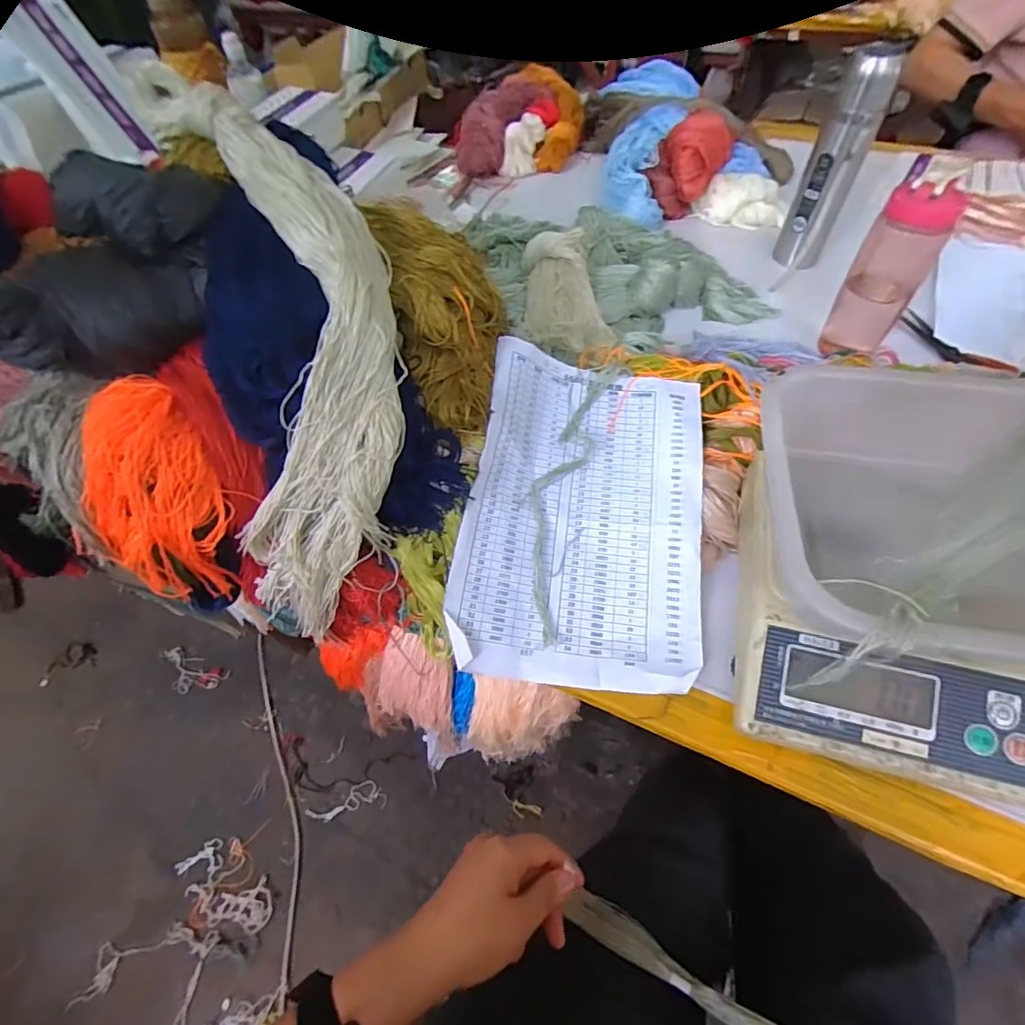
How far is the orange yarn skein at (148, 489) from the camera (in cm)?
38.7
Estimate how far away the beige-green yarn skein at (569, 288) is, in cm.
63.6
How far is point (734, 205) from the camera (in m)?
0.776
